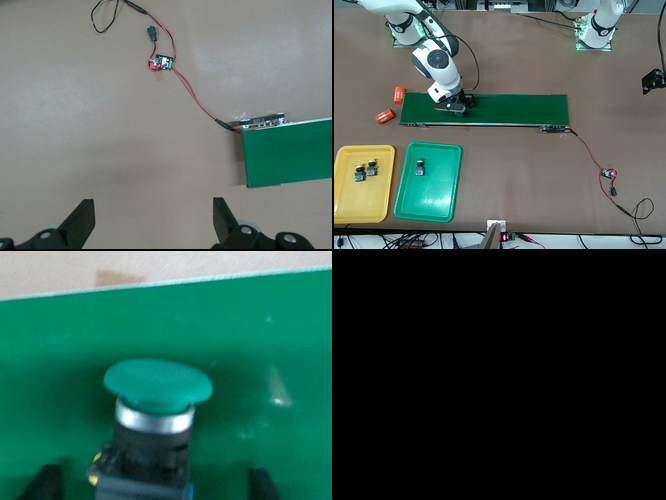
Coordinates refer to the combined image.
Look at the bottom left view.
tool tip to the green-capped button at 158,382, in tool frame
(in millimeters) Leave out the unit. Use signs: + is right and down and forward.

2, -48, -19

